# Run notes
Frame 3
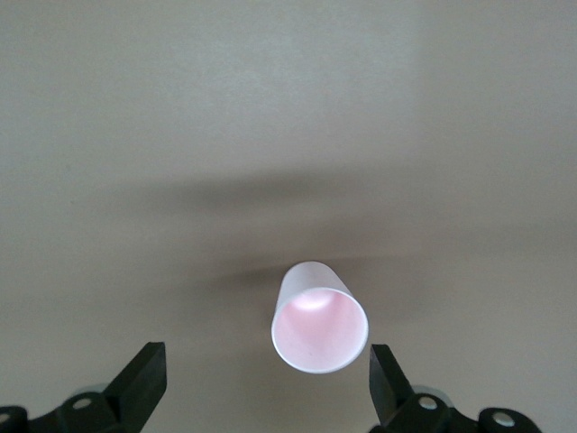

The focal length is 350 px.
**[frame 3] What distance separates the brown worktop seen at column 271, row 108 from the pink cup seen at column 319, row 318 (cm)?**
19.9

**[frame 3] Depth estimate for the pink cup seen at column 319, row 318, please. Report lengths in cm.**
33.5

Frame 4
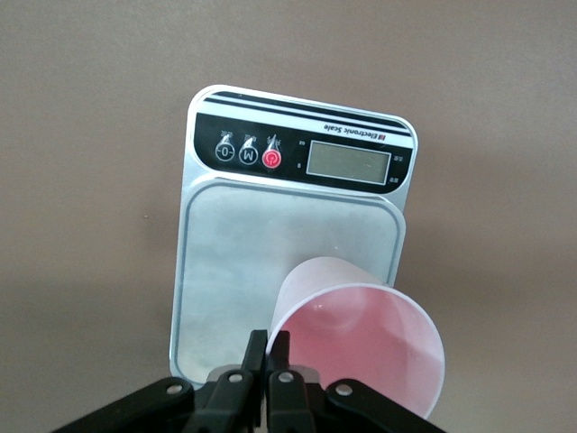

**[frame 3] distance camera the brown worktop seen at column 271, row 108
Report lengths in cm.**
30.3

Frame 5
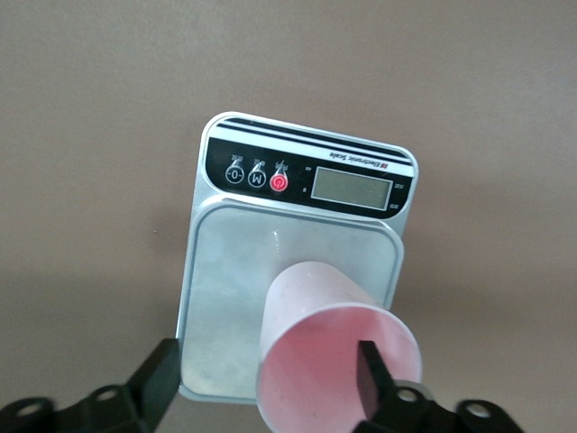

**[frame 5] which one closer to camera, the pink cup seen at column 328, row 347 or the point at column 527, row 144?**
pink cup seen at column 328, row 347

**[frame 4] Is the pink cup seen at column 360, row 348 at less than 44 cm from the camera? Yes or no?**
Yes

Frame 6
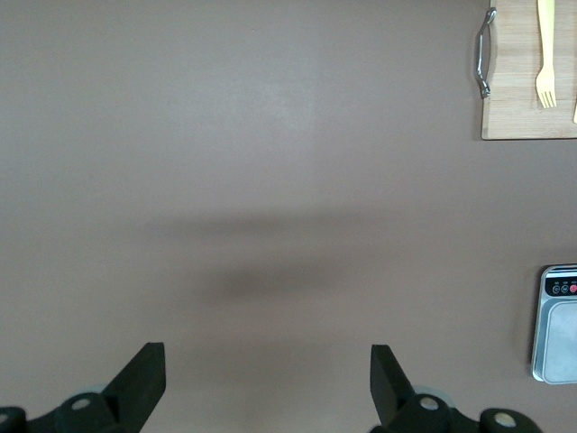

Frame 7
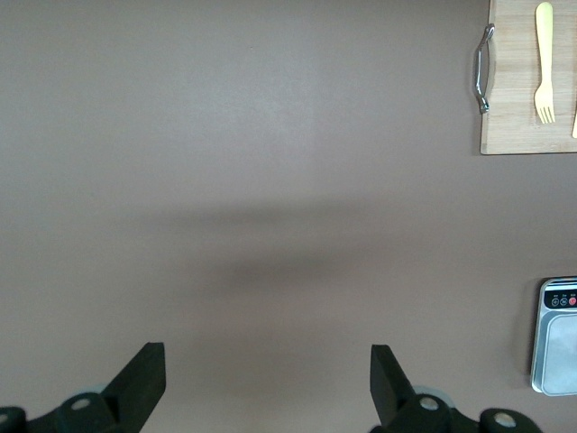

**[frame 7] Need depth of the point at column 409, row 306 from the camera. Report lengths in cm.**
55.8

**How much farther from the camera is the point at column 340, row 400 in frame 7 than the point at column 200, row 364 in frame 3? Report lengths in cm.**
22.0

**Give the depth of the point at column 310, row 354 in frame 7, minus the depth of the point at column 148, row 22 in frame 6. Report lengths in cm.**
10.7

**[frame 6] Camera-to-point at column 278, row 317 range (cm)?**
54.6

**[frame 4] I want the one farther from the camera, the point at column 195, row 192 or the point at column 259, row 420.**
point at column 195, row 192

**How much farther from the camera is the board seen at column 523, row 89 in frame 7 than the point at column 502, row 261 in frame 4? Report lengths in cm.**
21.4

